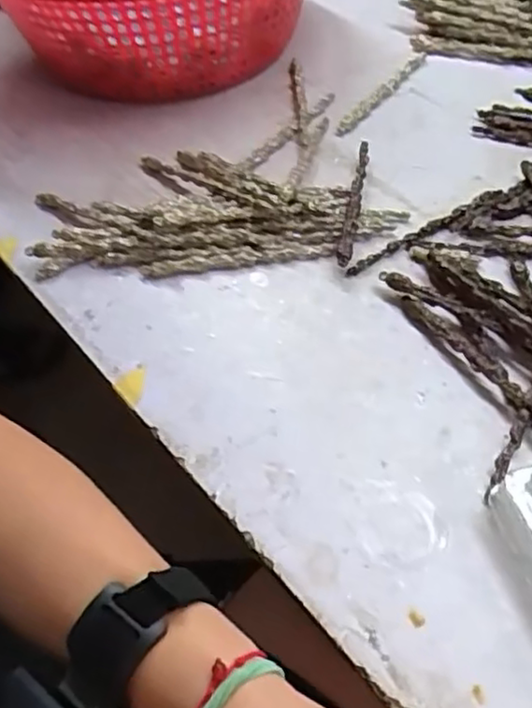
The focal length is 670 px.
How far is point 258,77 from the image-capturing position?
2.216ft

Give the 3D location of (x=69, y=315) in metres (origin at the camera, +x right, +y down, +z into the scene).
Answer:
(-0.144, -0.028, 0.503)

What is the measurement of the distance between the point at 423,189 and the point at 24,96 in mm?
420

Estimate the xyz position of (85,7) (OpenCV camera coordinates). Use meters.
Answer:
(-0.148, -0.286, 0.565)

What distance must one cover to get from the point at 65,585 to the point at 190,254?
0.276 metres

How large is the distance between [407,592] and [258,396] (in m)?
0.154

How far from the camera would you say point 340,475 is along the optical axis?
404 mm

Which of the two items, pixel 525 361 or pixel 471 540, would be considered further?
pixel 525 361

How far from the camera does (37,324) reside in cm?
116.2

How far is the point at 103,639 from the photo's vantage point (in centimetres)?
29.4

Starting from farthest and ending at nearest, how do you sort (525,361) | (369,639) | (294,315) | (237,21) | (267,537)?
(237,21) → (294,315) → (525,361) → (267,537) → (369,639)

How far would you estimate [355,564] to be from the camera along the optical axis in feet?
1.216

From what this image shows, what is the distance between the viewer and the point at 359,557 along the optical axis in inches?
14.71

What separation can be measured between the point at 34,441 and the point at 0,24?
1.997 ft

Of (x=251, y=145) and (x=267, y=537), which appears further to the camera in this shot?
(x=251, y=145)

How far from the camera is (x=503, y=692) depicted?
325 mm

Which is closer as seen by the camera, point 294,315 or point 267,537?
point 267,537

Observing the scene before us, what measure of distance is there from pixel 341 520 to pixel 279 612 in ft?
0.204

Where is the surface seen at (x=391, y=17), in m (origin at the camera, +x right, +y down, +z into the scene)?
(0.134, -0.359, 0.713)

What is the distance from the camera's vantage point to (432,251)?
0.503 m

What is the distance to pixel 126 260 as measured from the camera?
527mm

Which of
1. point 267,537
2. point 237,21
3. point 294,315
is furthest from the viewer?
point 237,21

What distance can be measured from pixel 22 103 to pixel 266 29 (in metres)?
0.258
